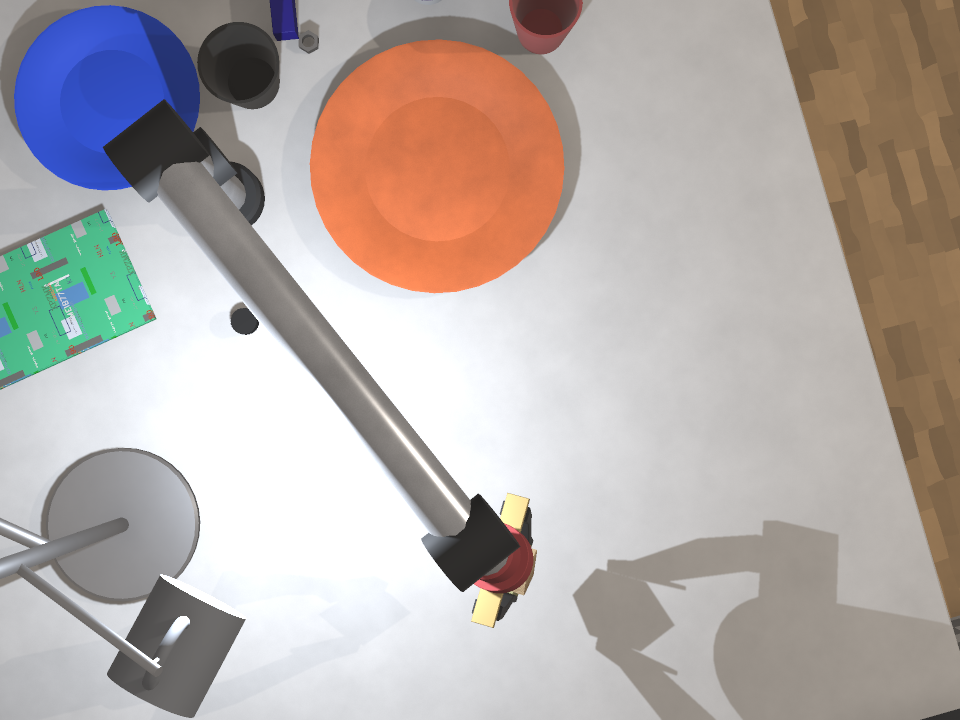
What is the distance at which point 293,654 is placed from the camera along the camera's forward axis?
57.02 inches

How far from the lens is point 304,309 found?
1.055 meters

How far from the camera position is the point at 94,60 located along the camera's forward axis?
1.459 m

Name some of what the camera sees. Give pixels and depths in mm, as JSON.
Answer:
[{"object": "cap", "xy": [244, 321], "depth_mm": 1440}, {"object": "nut", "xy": [311, 48], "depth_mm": 1453}]

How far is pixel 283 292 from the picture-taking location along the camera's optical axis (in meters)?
1.050

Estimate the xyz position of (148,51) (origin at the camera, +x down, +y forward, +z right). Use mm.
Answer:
(-314, 1455, -337)

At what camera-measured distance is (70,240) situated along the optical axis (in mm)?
1449

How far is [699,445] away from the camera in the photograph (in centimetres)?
145.3

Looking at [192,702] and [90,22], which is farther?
[90,22]

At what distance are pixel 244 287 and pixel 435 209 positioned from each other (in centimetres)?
43.8

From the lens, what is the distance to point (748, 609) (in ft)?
4.755

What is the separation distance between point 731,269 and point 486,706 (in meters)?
0.509

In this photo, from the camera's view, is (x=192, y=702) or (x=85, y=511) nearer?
(x=192, y=702)

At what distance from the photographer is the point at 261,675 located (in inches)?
57.00

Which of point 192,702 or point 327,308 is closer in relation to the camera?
point 192,702

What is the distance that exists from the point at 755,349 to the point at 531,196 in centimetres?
27.6

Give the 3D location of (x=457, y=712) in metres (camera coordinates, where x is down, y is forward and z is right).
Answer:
(0.357, 1.447, -0.023)

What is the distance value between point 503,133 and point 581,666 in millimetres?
547
